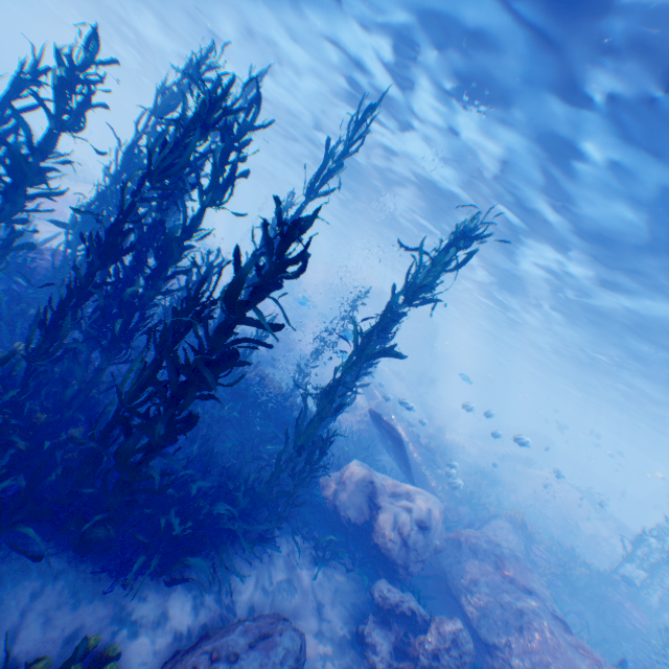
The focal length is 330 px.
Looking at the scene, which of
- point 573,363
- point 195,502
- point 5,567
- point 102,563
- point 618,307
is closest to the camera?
point 5,567

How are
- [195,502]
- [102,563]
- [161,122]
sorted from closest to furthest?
[102,563] → [195,502] → [161,122]

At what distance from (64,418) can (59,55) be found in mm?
5581

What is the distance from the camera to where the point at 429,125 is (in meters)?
13.4

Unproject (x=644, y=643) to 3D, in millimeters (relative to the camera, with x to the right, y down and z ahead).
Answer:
(11987, 11947, 12938)

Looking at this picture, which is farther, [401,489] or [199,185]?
[401,489]

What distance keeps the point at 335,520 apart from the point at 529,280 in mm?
18839

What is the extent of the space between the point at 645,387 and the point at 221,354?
1270 inches

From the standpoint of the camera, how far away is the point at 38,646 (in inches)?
151

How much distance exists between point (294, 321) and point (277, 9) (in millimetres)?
19586

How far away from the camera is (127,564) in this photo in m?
4.68

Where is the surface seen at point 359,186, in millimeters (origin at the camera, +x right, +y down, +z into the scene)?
(1819, -10951, 24766)

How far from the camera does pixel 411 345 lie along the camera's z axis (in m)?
38.5

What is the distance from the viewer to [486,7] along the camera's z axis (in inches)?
316

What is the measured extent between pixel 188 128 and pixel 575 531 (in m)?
30.1

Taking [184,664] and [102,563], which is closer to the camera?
[184,664]

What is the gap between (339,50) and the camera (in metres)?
12.7

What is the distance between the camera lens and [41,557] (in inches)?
155

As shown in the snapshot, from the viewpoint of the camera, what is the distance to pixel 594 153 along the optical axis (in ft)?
32.0

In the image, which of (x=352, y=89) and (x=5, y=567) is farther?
(x=352, y=89)

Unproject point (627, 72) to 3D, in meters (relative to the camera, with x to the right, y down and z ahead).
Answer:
(6.49, -5.79, 7.40)

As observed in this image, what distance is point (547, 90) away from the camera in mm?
8938

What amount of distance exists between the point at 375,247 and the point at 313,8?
95.3ft
